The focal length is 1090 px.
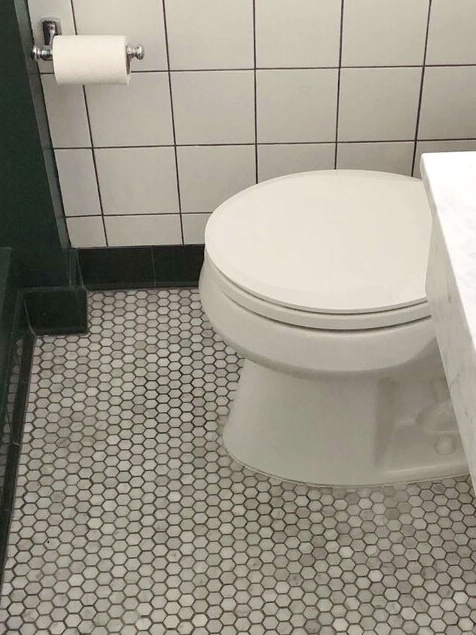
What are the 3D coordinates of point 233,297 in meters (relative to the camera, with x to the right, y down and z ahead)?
(-0.01, -0.03, 1.58)

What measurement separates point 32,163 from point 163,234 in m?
0.33

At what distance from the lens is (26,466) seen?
1.85 meters

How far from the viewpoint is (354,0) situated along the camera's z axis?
186 cm

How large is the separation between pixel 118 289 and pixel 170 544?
2.19 ft

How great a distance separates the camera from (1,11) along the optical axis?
1744mm

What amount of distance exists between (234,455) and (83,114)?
2.13 feet

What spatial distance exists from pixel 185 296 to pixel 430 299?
1.20 meters

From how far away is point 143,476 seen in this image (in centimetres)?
182

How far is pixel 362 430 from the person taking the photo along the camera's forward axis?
1.73 metres

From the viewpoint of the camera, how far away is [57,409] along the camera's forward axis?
1.96 meters

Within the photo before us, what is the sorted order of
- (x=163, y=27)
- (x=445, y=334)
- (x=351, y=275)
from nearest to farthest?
(x=445, y=334) → (x=351, y=275) → (x=163, y=27)

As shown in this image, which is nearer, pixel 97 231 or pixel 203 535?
pixel 203 535

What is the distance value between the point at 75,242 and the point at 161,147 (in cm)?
27

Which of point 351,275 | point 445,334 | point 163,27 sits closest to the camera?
point 445,334

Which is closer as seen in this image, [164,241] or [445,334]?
[445,334]

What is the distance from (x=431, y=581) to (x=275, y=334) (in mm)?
455

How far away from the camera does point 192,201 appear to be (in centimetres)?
209

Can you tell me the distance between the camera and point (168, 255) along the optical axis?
2.16m

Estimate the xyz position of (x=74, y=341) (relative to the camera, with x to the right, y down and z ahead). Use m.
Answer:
(-0.31, 0.05, 2.10)

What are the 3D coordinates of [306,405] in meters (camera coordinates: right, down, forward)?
(0.11, 0.14, 1.72)

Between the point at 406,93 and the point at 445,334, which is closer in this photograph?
the point at 445,334

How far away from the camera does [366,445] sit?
1.74m
